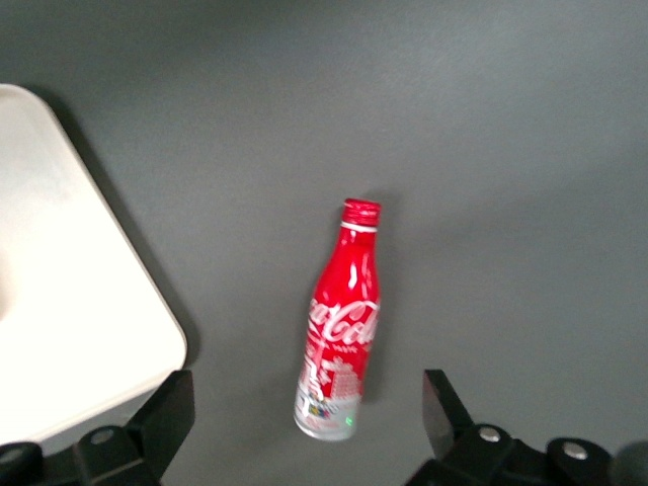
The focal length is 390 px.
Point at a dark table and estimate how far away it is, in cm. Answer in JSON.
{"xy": [506, 122], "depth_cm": 30.1}
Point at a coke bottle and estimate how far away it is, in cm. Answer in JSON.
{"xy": [339, 328], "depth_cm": 27.8}
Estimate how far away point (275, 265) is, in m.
0.32
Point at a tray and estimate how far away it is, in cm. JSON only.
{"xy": [71, 305], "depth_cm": 32.2}
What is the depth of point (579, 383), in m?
0.34
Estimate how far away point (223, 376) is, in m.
0.34
